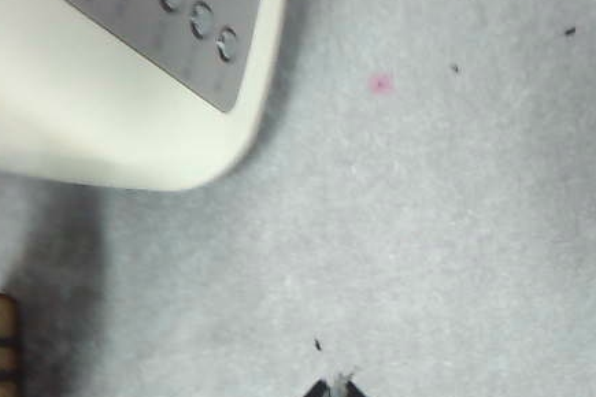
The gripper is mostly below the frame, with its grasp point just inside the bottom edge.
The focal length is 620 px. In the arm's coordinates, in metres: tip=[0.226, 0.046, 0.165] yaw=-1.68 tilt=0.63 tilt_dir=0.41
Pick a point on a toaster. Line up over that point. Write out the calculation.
Toaster: pixel (107, 66)
Where the gripper would land: (458, 385)
Gap right in the image ≈ -0.094 m
Gap up in the image ≈ 0.104 m
Image right, in the arm's axes = (cos(yaw), sin(yaw)) = (cos(-1.68), sin(-1.68)) = (-0.109, -0.994)
Image up, in the arm's axes = (-sin(yaw), cos(yaw)) = (0.994, -0.109)
Move = gap right × image right + gap up × image up = -0.094 × (-0.109, -0.994) + 0.104 × (0.994, -0.109) = (0.114, 0.082) m
Target = tip + move = (0.226, 0.046) + (0.114, 0.082) = (0.340, 0.128) m
Distance to move = √(0.114² + 0.082²) = 0.140 m
Lined up before the move (within 0.02 m)? 0.140 ≥ 0.02, so no
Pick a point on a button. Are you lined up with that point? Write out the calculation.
Button: pixel (226, 43)
Where the gripper would land: (458, 385)
Gap right in the image ≈ -0.082 m
Gap up in the image ≈ 0.140 m
Image right, in the arm's axes = (cos(yaw), sin(yaw)) = (cos(-1.68), sin(-1.68)) = (-0.109, -0.994)
Image up, in the arm's axes = (-sin(yaw), cos(yaw)) = (0.994, -0.109)
Move = gap right × image right + gap up × image up = -0.082 × (-0.109, -0.994) + 0.140 × (0.994, -0.109) = (0.148, 0.066) m
Target = tip + move = (0.226, 0.046) + (0.148, 0.066) = (0.374, 0.112) m
Distance to move = √(0.148² + 0.066²) = 0.162 m
Lined up (within 0.02 m)? 0.162 ≥ 0.02, so no
